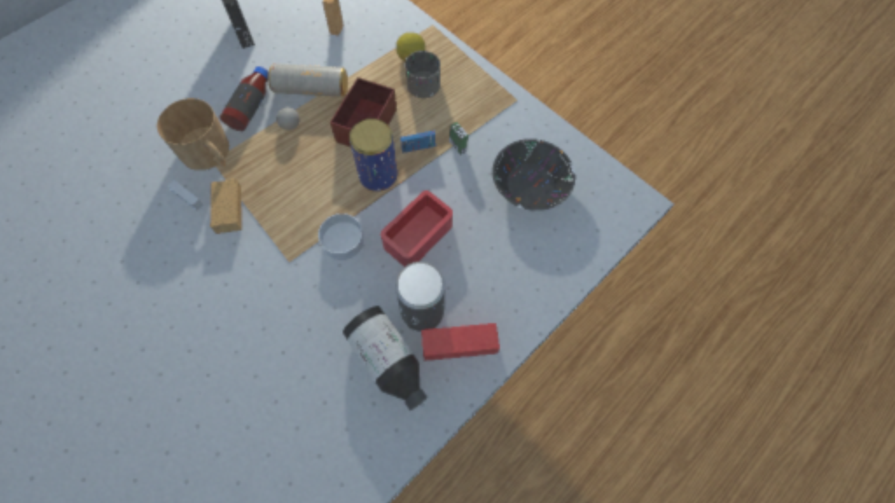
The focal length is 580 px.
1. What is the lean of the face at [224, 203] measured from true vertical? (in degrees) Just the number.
90
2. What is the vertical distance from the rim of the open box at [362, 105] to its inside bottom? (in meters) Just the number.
0.06
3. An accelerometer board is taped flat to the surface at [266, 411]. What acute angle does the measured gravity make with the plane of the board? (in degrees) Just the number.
90
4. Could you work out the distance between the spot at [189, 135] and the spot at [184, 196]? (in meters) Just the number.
0.13
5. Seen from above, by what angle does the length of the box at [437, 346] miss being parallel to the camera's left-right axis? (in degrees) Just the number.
6
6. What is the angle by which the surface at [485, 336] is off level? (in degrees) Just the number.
0
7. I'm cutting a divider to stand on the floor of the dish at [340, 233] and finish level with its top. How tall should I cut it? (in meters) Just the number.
0.03
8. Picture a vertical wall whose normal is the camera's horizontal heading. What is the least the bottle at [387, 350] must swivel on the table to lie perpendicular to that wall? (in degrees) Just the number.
38
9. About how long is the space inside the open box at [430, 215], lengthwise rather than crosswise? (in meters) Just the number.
0.09
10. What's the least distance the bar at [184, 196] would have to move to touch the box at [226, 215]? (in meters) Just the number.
0.02
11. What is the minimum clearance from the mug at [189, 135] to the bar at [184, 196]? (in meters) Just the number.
0.03
